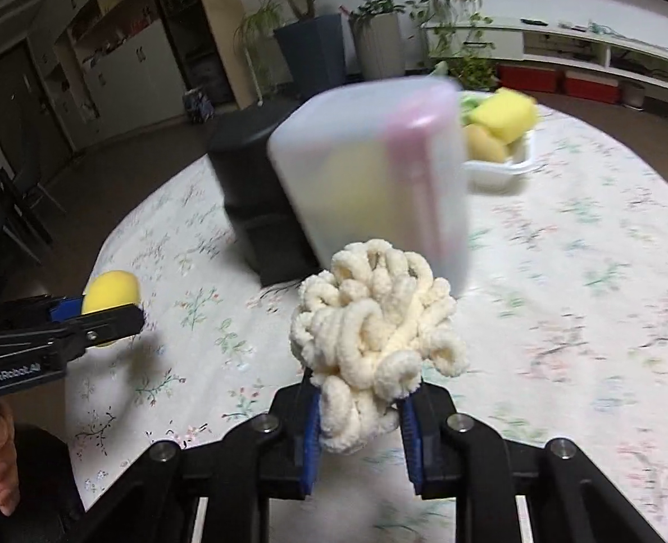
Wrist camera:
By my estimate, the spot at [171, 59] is 218 centimeters from the camera.
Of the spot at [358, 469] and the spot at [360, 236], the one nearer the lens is the spot at [358, 469].
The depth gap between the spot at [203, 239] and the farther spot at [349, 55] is 162 centimeters.
